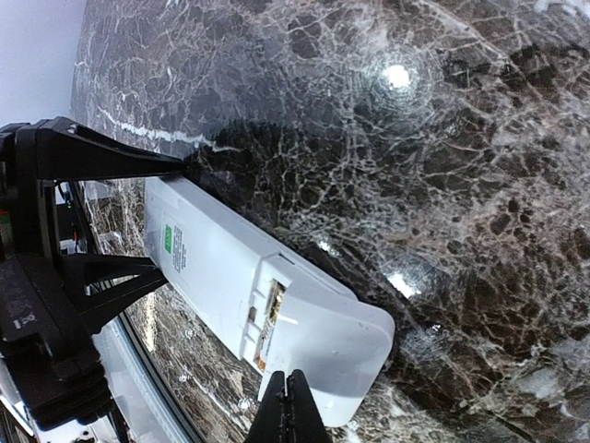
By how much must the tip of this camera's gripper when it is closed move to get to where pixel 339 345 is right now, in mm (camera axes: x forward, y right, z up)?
(-4, 16, 15)

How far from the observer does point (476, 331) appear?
73mm

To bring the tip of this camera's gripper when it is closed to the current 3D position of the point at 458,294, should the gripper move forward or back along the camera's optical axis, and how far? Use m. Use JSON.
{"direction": "back", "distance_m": 0.017}

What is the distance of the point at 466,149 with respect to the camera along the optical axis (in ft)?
0.228

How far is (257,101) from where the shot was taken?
0.119 meters

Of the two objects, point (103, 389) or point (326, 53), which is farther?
point (326, 53)

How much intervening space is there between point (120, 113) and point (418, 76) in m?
0.255

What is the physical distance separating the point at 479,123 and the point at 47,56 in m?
0.667

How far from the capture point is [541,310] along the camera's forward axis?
0.195 ft

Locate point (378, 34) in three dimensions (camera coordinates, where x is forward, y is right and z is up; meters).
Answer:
(0.080, 0.027, 0.056)

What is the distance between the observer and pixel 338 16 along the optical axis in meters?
0.087

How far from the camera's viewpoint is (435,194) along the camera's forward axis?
0.078 metres

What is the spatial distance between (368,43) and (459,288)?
75 mm

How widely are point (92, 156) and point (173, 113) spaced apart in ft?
0.225

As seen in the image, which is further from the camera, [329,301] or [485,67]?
[329,301]

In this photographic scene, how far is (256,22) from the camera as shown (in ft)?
0.371

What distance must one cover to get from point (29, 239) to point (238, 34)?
125 millimetres

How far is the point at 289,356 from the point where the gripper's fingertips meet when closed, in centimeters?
0.9

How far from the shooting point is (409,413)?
0.090 m

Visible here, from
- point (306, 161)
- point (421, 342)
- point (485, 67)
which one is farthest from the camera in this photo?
point (306, 161)

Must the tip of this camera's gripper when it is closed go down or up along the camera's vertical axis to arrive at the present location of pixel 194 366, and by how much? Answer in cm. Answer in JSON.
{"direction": "down", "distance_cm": 5.2}

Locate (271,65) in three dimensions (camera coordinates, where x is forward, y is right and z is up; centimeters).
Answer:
(11.1, -0.6, 6.0)

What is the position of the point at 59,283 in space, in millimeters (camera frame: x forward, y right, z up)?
(72, -64, -17)

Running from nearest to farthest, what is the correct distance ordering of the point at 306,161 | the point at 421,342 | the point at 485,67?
the point at 485,67, the point at 421,342, the point at 306,161

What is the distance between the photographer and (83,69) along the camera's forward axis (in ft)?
1.213

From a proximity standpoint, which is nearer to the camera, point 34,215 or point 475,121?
point 475,121

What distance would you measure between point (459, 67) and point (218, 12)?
0.118 meters
